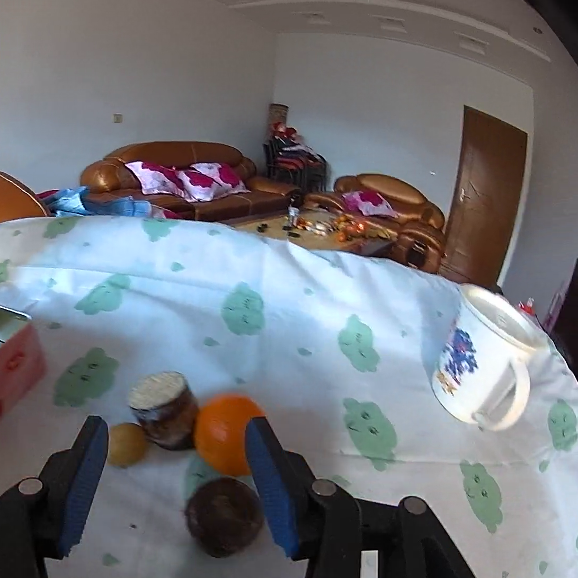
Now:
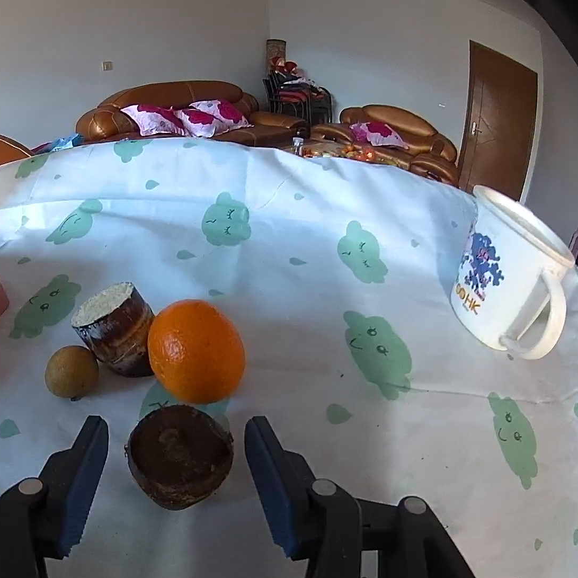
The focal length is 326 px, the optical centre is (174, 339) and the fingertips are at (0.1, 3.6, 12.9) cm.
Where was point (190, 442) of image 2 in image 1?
[235, 505]
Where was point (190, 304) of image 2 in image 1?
[235, 399]
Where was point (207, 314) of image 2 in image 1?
[247, 407]
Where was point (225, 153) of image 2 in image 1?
[245, 245]
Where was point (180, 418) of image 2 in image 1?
[229, 488]
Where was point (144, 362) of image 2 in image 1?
[188, 440]
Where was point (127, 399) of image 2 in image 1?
[172, 468]
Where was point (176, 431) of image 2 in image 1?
[226, 497]
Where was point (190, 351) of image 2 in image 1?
[234, 436]
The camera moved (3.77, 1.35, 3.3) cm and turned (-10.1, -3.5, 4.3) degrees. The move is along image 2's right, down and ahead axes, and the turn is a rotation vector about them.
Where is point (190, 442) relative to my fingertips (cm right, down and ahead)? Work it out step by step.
In image 1: (235, 505)
Lens distortion: too large to triangulate
Depth: about 11.4 cm
Right of the camera = (x - centre x) * depth / focal length = (190 - 174) * 11.4 / 326 = 0.6 cm
Down from the camera = (y - centre y) * depth / focal length = (442 - 339) * 11.4 / 326 = 3.6 cm
Offset = (right, down, depth) - fingertips = (0.6, 3.6, 11.4) - (0.1, 3.6, 12.9) = (0.5, 0.0, -1.5) cm
If I closed now, would that point be between the fingertips? yes
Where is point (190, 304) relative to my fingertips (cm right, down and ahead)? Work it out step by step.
In image 1: (235, 399)
Lens distortion: small
Corrected for the turn = (235, 399) rotated by (10.1, 3.5, -4.3) degrees = (257, 336)
Shift in x = 257 - 190 = 67 px
Pixels from centre = 257 - 174 = 83 px
Depth = (focal length * move right - pixels from centre * move ahead) / shift = (326 * 3.77 - 83 * 3.3) / 67 = (1229.02 - 273.9) / 67 = 955.12 / 67 = 14.3 cm
Right of the camera = (x - centre x) * depth / focal length = (190 - 174) * 14.3 / 326 = 0.7 cm
Down from the camera = (y - centre y) * depth / focal length = (304 - 339) * 14.3 / 326 = -1.5 cm
Offset = (right, down, depth) - fingertips = (0.7, -1.5, 14.3) - (0.1, 3.6, 12.9) = (0.6, -5.1, 1.4) cm
If I closed now, would that point be between the fingertips? no
